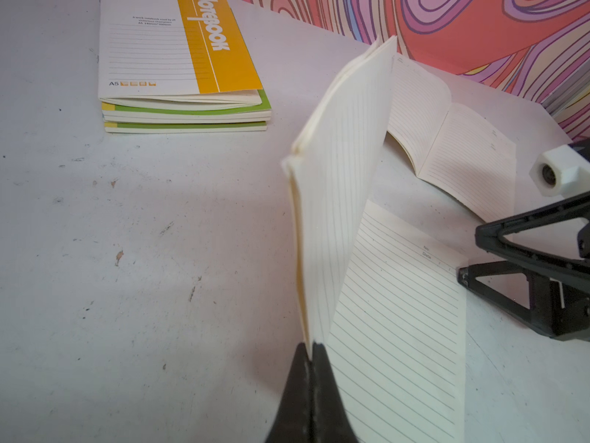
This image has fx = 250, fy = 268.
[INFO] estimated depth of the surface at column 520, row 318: 0.211m.
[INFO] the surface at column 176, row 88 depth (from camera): 0.226m.
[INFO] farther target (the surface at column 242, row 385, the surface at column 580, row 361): The surface at column 580, row 361.
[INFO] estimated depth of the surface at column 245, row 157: 0.254m.
